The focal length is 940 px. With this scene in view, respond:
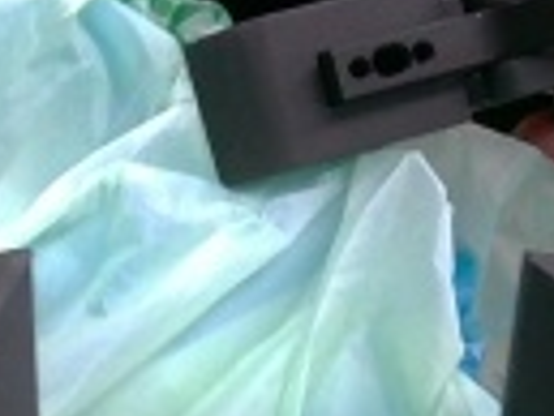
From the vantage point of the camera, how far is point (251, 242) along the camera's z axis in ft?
0.460

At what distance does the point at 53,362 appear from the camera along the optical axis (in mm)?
127

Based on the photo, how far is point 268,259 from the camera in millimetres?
141

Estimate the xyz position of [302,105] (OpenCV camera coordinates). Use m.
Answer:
(0.004, -0.015, 0.142)

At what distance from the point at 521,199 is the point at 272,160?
0.050 meters

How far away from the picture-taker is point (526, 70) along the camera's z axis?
0.143 metres

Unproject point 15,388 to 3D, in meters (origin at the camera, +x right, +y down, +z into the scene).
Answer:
(-0.026, 0.018, 0.088)

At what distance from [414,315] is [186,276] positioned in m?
0.033

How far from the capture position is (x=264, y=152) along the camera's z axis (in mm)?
141

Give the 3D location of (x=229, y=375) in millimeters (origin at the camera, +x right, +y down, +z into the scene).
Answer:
(-7, 25, 136)

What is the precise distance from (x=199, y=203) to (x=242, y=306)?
0.055 feet

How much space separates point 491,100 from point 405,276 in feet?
0.099

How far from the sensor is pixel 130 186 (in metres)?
0.138

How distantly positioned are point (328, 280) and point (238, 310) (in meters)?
0.014

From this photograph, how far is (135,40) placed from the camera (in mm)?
145

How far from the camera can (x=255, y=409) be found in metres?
0.133

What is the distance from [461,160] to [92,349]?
0.239ft

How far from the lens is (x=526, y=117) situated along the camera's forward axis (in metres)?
0.177
